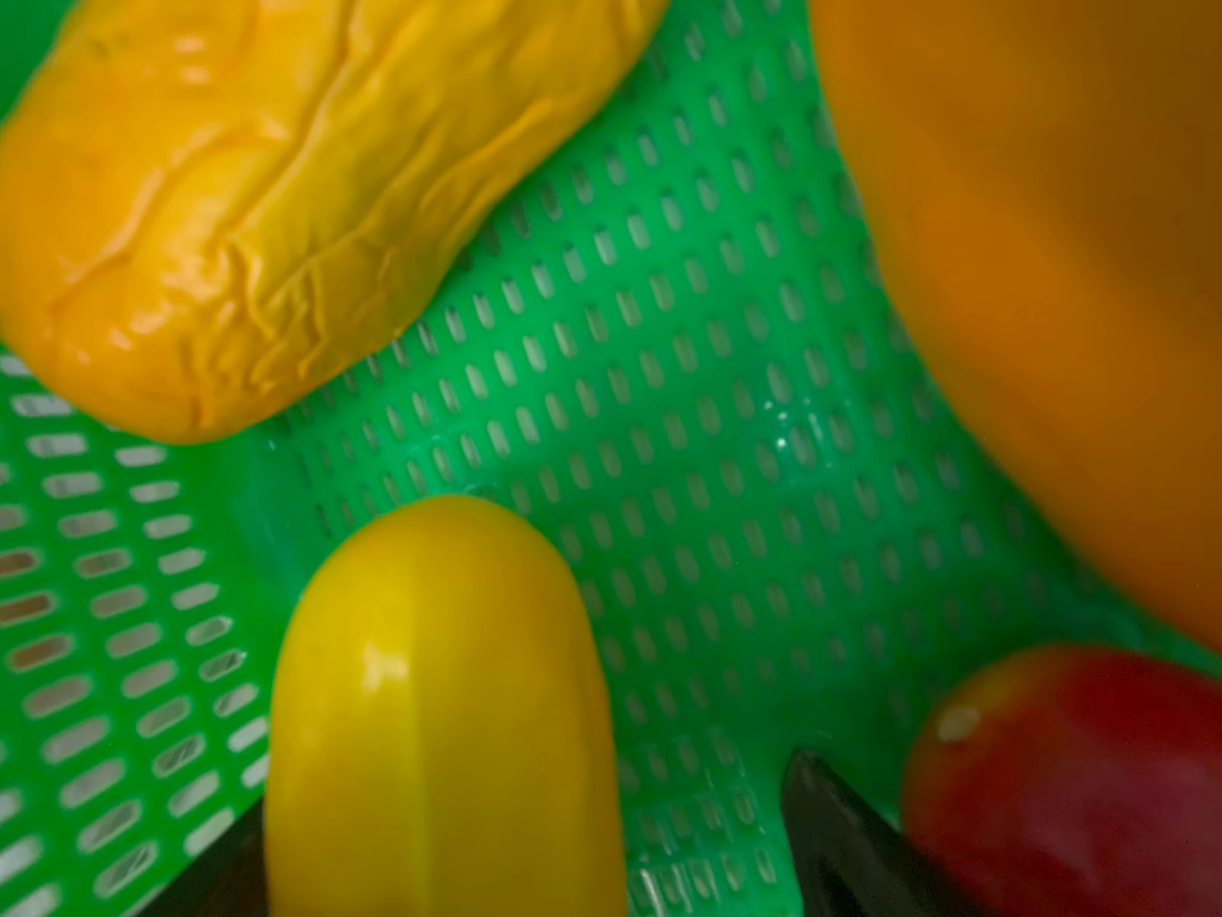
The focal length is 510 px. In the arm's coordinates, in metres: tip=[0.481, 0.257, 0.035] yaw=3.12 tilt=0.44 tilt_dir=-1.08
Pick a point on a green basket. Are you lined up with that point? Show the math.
Green basket: at (654, 374)
Where the gripper would land: (559, 773)
Offset right in the image ≈ 0.015 m
Offset up in the image ≈ 0.069 m
Image right, in the arm's axes = (cos(yaw), sin(yaw)) = (cos(3.12), sin(3.12)) = (-1.000, 0.022)
Image up, in the arm's axes = (-sin(yaw), cos(yaw)) = (-0.022, -1.000)
Move = offset right × image right + offset up × image up = 0.015 × (-1.000, 0.022) + 0.069 × (-0.022, -1.000) = (-0.017, -0.069) m
New position = tip + move = (0.481, 0.257) + (-0.017, -0.069) = (0.464, 0.188) m
Length of the move = √((-0.017)² + (-0.069)²) = 0.071 m
Lined up (within 0.02 m)? 0.071 ≥ 0.02, so no
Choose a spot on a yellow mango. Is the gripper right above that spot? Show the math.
Yellow mango: at (241, 179)
Where the gripper would land: (559, 773)
Offset right in the image ≈ -0.040 m
Offset up in the image ≈ 0.090 m
Image right, in the arm's axes = (cos(yaw), sin(yaw)) = (cos(3.12), sin(3.12)) = (-1.000, 0.022)
Image up, in the arm's axes = (-sin(yaw), cos(yaw)) = (-0.022, -1.000)
Move = offset right × image right + offset up × image up = -0.040 × (-1.000, 0.022) + 0.090 × (-0.022, -1.000) = (0.038, -0.091) m
New position = tip + move = (0.481, 0.257) + (0.038, -0.091) = (0.519, 0.166) m
Length of the move = √(0.038² + (-0.091)²) = 0.099 m
Lined up (within 0.02 m)? 0.099 ≥ 0.02, so no
